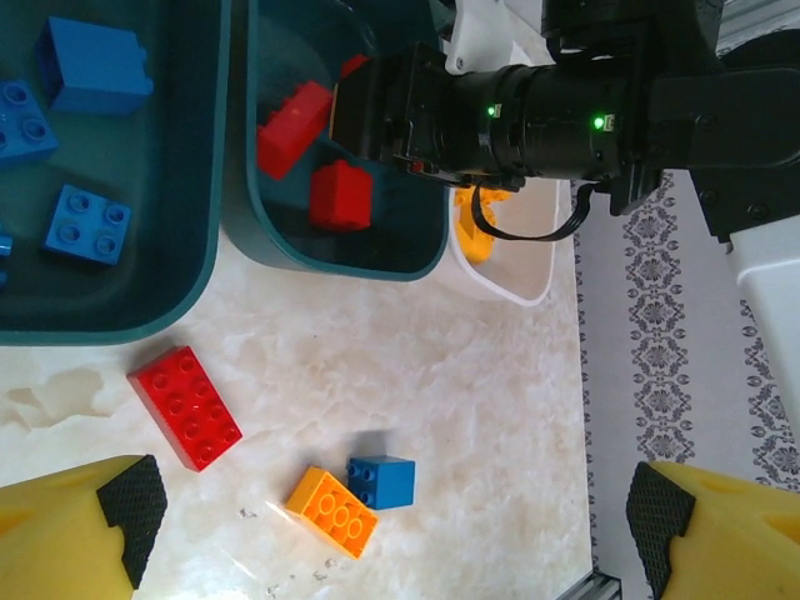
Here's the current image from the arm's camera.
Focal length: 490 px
<question>Suppose a grasp at the current spot misses the blue lego at pixel [90, 63]. Seen from the camera, which side of the empty grasp is the blue lego at pixel [90, 63] on, right or left?</question>
<answer>left</answer>
<question>With x growing to the right, is centre_x minus the blue lego at pixel [90, 63]'s x greater than zero?</question>
<answer>yes</answer>
<question>Using top-left origin pixel coordinates, which of the blue lego at pixel [90, 63] or the orange lego at pixel [320, 503] has the minimum vertical coordinate?</question>
<answer>the blue lego</answer>
